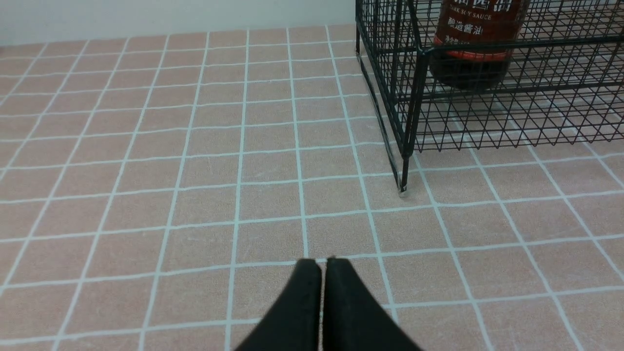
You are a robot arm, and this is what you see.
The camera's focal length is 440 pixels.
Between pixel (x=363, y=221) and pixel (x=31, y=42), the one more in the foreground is pixel (x=363, y=221).
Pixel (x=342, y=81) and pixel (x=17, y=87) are 34.0 centimetres apart.
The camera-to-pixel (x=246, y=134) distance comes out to 39.4 centimetres.
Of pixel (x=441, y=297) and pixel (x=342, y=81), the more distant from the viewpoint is pixel (x=342, y=81).
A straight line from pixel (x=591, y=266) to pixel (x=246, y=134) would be 27.9 centimetres long.
